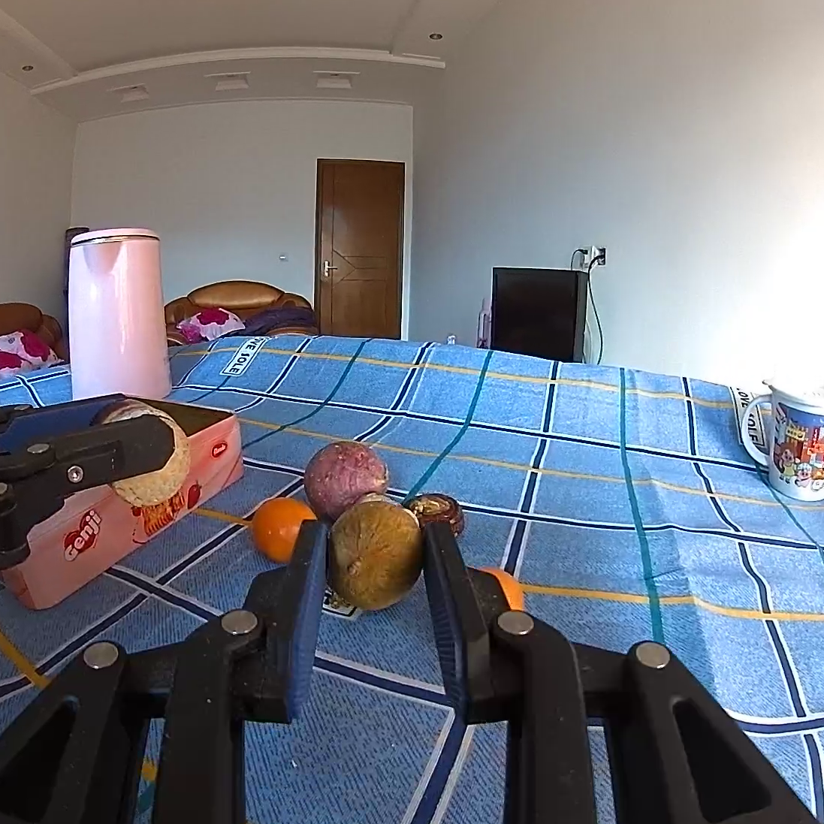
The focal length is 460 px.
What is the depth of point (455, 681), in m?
0.07
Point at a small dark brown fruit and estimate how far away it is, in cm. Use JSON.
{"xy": [375, 559], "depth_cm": 10.9}
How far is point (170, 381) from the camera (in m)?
0.57
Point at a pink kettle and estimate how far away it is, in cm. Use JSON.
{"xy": [117, 312], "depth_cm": 47.5}
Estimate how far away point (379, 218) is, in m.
4.36
